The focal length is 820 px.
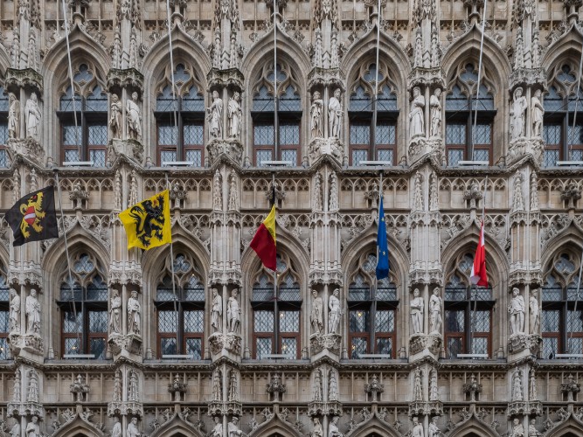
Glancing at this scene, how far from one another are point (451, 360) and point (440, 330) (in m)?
1.05

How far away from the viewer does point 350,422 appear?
25.8m

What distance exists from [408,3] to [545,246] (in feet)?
30.5

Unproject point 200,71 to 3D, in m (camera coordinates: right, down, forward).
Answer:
(-3.09, -5.00, 27.94)

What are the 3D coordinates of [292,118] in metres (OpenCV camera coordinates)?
(0.03, -3.40, 28.02)

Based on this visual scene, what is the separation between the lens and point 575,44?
2799cm

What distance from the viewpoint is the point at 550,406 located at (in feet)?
85.1

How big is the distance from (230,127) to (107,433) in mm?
10473

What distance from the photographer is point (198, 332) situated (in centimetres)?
2686

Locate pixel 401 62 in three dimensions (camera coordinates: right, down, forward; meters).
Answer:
(3.71, -5.26, 27.86)

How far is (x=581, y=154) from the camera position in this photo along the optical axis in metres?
28.2

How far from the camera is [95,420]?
84.7ft

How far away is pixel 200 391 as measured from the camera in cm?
2595

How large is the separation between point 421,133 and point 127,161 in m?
9.52

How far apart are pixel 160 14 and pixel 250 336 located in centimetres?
1128

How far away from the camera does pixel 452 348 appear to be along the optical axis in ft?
88.0

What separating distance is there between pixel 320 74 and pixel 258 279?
23.0ft

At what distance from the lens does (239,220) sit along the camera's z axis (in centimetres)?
2652
